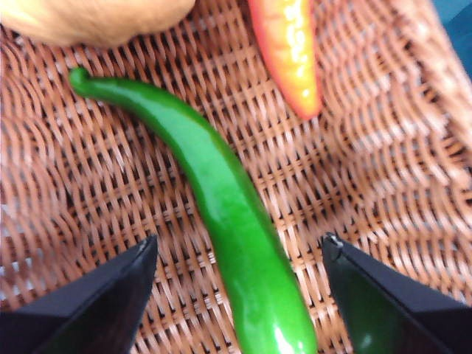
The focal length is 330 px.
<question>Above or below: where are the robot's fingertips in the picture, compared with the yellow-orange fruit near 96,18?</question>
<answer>below</answer>
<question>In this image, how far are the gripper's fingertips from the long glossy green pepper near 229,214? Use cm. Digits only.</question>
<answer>1.4</answer>
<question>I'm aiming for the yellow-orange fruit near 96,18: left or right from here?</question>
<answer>left</answer>
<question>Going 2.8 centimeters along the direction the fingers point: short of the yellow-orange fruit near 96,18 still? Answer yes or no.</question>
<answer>yes</answer>
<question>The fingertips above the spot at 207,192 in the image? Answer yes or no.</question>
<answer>no</answer>
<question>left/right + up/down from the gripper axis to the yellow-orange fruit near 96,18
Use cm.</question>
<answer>6.0 to the left; 8.5 up</answer>
